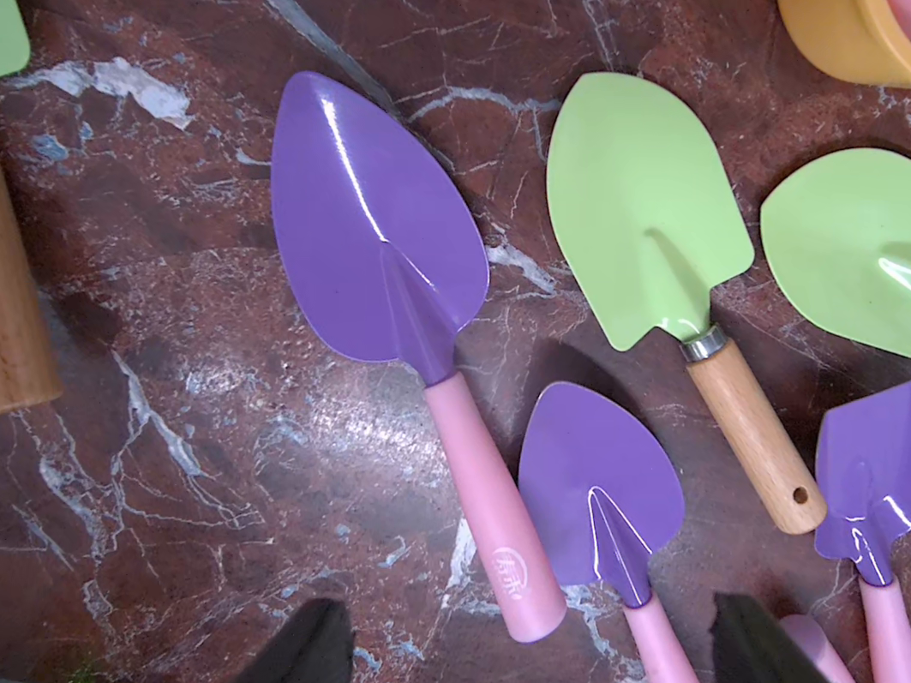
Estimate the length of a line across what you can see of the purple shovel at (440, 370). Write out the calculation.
Physical span: about 21.0 cm
Edge pixels: (293, 76), (563, 615)
Span in pixels = sqrt((563 - 293)^2 + (615 - 76)^2) = 603 px
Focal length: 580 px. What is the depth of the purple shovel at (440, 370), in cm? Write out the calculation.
Distance = focal length * physical span / span in pixels = 580 * 21.0 / 603 = 20.2 cm
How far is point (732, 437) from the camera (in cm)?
23.7
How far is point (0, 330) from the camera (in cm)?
18.0
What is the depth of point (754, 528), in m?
0.277
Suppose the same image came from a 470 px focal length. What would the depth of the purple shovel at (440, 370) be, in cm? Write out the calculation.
Distance = focal length * physical span / span in pixels = 470 * 21.0 / 603 = 16.4 cm
